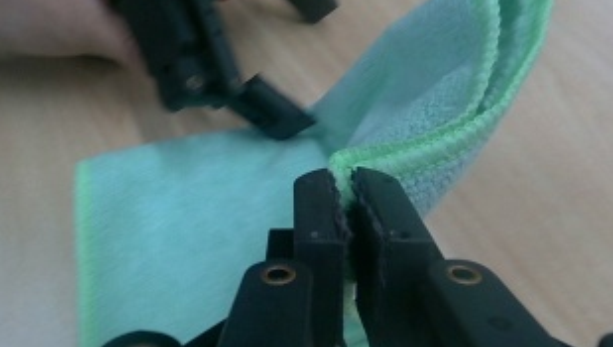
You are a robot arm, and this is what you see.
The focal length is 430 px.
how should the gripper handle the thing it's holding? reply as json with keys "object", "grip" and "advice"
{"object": "cloth", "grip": "pinch the hemmed edge firmly between the jaws", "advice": "it's soft and floppy, so move slowly and keep hold of the edge so it doesn't slip or bunch up"}
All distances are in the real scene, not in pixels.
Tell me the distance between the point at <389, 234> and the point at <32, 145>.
22 cm.
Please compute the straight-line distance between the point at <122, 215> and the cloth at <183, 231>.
3 cm.
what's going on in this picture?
a black gripper is pinching the edge of a soft cloth on a light wooden surface, with another black gripper-like tool close by.
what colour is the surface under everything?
light wood brown
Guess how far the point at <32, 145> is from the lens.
23 cm.
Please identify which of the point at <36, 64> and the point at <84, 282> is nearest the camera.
The point at <84, 282>.
